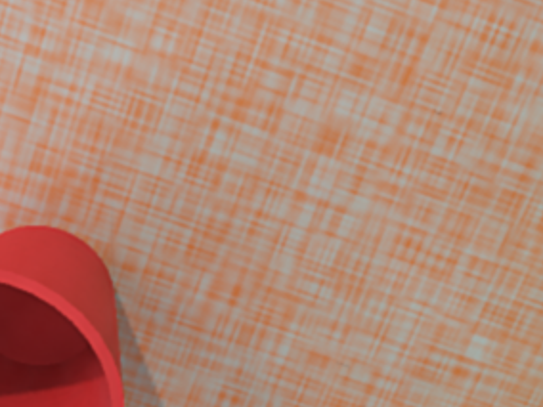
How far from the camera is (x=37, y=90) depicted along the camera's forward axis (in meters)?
0.239

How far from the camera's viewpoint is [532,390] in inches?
10.88

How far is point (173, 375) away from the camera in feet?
0.869

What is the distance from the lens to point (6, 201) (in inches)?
9.70

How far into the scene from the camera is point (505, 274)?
26.6cm

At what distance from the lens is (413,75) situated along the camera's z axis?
0.248 m

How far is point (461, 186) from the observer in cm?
25.7
